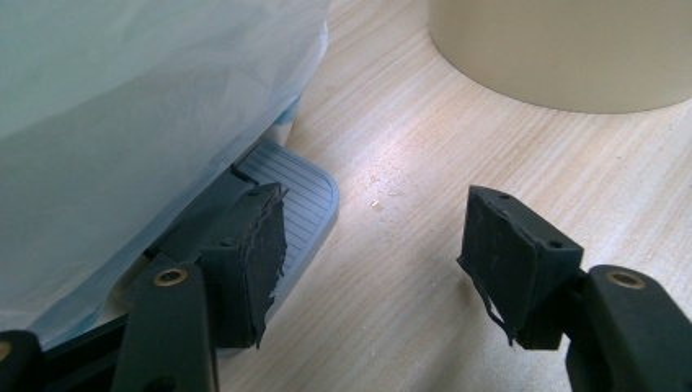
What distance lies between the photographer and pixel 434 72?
170 millimetres

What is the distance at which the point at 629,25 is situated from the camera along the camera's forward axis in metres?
0.117

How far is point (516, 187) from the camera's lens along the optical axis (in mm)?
132

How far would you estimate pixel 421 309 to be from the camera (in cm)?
11.1

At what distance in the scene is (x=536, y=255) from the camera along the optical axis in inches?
2.78

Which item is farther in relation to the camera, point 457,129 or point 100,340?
point 457,129

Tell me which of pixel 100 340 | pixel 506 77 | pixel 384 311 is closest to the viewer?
pixel 100 340

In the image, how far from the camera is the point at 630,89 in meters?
0.136

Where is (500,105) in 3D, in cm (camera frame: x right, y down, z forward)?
(6.7, -4.0, 15.5)

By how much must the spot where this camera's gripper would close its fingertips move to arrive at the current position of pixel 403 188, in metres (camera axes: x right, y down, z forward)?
(0.012, -0.010, 0.022)

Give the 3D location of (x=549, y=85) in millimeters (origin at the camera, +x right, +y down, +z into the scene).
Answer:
(83, -45, 144)

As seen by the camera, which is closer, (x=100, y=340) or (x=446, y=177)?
(x=100, y=340)

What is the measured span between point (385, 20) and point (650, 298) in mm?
183

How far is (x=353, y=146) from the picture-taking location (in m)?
0.150

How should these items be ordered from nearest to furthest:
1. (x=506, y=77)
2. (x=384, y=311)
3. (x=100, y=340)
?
(x=100, y=340) < (x=384, y=311) < (x=506, y=77)

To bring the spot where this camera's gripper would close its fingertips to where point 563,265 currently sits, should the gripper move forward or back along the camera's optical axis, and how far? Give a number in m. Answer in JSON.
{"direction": "back", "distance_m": 0.044}

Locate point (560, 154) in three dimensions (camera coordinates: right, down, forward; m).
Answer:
(0.084, -0.016, 0.138)

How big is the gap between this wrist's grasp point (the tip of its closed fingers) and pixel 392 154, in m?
0.041

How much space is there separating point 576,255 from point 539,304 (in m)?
0.013

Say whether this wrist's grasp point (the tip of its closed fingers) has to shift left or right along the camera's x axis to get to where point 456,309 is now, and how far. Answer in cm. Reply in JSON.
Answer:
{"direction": "right", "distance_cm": 2.5}

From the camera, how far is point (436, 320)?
109 millimetres

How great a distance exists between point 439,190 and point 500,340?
0.055 meters

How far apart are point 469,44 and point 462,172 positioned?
0.062 m

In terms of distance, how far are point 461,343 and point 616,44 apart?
0.380 feet

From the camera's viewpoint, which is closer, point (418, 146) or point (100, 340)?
point (100, 340)

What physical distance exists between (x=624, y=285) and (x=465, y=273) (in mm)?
55

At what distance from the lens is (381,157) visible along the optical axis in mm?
145
